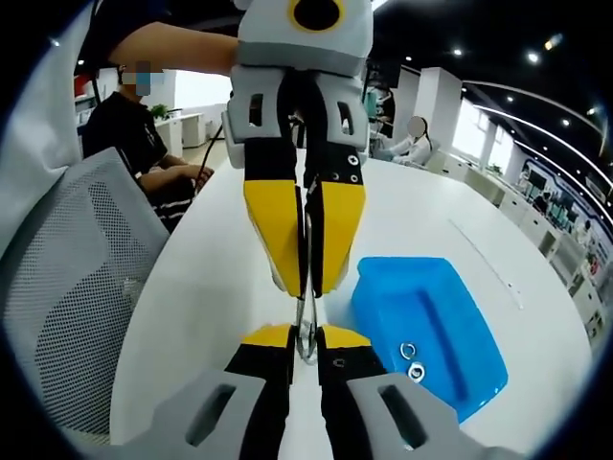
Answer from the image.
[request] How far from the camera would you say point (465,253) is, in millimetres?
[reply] Roughly 312 millimetres.
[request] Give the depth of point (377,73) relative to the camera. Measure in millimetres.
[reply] It's roughly 1379 millimetres from the lens.
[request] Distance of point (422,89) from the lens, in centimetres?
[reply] Around 293.8 centimetres.
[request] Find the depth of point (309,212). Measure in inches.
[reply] 3.6 inches or so.
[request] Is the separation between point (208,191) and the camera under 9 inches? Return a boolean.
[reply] False
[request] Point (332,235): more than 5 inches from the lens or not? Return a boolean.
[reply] False
